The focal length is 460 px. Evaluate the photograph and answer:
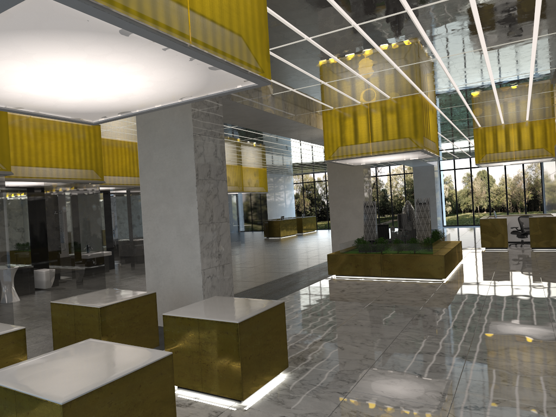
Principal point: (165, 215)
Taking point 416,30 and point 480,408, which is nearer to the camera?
point 480,408

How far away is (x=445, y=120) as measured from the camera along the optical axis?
19.8 metres

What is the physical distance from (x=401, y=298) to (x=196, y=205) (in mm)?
6525

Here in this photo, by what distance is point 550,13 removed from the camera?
8515mm

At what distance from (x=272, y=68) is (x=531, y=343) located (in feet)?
24.3

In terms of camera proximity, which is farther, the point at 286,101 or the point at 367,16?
the point at 286,101

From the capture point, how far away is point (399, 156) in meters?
16.2

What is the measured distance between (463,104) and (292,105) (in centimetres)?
682

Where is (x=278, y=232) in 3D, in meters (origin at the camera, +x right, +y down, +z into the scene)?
(9.54, 1.40, 39.21)

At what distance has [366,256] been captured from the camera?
15.9 metres

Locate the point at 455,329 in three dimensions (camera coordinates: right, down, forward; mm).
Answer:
(5773, 2275, 9224)

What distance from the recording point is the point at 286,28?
8475 mm

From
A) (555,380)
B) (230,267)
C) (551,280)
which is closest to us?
(555,380)

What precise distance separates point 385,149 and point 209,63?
1240 centimetres

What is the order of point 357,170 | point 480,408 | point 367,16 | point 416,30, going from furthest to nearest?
point 357,170
point 416,30
point 367,16
point 480,408

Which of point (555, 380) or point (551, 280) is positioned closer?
point (555, 380)

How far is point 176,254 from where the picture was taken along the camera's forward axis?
10.6m

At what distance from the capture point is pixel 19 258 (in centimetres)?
1633

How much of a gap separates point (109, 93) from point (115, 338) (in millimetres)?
4328

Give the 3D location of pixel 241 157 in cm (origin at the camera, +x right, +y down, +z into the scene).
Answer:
(488, -368, 2950)

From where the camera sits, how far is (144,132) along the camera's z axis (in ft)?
36.0

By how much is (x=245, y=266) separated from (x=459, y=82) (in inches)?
441

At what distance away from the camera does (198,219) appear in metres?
10.2
